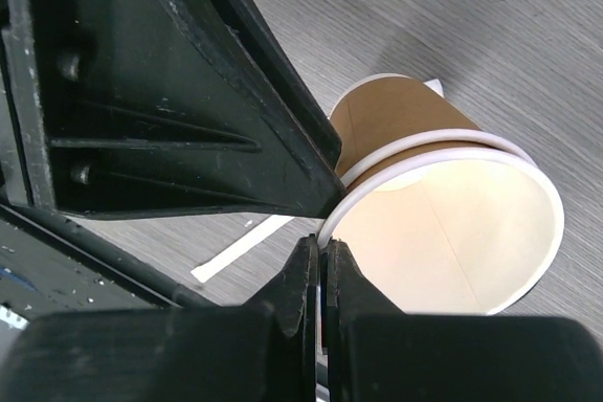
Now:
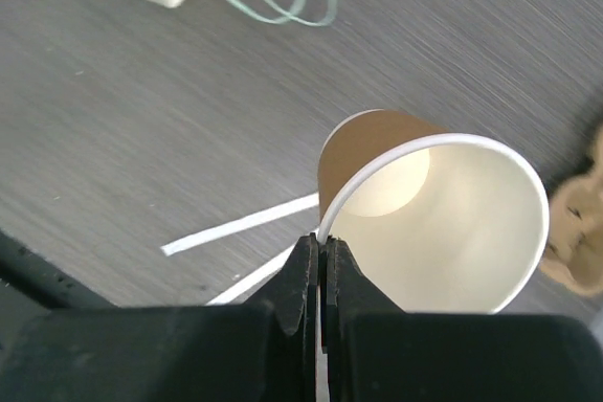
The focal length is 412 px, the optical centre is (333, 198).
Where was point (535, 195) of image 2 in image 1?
moved
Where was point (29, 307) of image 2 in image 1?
[44, 250]
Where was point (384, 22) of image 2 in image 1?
out of view
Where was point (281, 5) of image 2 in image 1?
out of view
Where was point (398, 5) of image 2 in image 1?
out of view
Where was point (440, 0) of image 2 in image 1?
out of view
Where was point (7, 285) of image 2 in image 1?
[16, 228]
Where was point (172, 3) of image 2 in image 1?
out of view
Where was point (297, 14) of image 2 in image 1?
out of view
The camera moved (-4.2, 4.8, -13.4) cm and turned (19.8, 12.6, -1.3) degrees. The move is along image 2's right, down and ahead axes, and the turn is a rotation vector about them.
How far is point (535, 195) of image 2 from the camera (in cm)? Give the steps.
Same point in image 1: it moved, so can't triangulate
Estimated depth ≈ 14.4 cm
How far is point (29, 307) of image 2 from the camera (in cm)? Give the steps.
Same point in image 1: (44, 250)
Lens distortion: small
Without the rotation = (44, 250) rotated by (-19.8, -12.6, 1.3) degrees = (-177, 431)
Disparity in x = -177 − 29 = -206 px
Pixels from centre = -177 − 333 = -510 px
Depth = (focal length × move right − pixels from centre × move ahead) ÷ disparity = (412 × (-4.2) − (-510) × (-13.4)) ÷ (-206) = (-1730.4 − 6834) ÷ (-206) = -8564.4 ÷ (-206) = 41.6 cm
